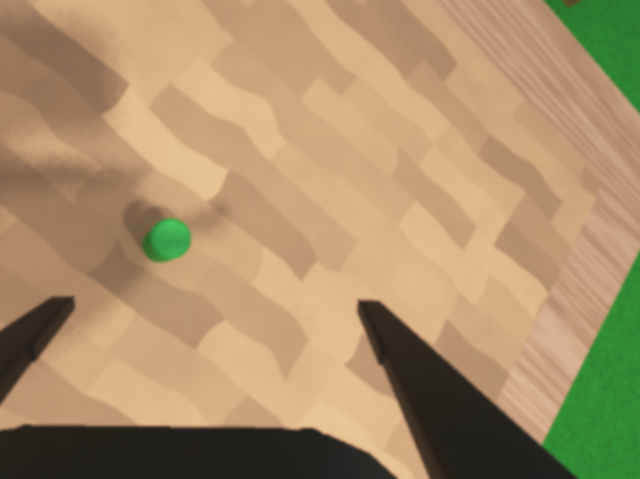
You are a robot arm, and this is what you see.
how far away is the point at (234, 32) from the camera in this shot
Measure in mm.
316
depth from camera for the cylinder located at (166, 241)
Measure in mm.
243
What distance is the point at (224, 206) from the camera at, in mm?
302
Checking: how far is the point at (482, 319) from my camera right now, in mm?
380
Please identify which of the point at (32, 141) and the point at (475, 85) is nearest the camera.
point at (32, 141)
